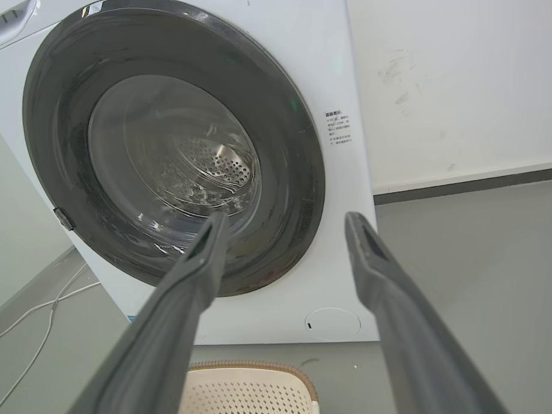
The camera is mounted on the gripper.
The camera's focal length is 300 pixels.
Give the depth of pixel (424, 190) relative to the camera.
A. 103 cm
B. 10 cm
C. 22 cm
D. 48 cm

A

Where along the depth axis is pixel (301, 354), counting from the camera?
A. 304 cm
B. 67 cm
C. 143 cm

B

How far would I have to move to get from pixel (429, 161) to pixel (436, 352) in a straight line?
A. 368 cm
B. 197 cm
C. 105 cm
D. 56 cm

C

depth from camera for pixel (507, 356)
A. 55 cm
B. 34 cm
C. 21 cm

A

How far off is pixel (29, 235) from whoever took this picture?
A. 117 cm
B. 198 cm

A

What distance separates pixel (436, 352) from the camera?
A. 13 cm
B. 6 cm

B

